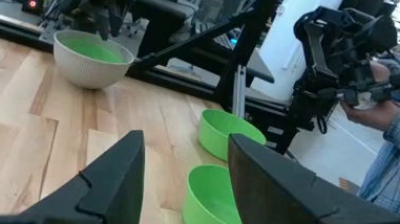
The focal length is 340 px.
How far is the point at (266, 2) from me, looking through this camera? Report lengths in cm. 74.6
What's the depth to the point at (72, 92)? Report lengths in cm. 57.1
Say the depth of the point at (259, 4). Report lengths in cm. 75.0
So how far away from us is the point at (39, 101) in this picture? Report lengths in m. 0.501
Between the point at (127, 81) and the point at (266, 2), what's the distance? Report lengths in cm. 35.0
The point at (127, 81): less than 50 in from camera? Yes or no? Yes
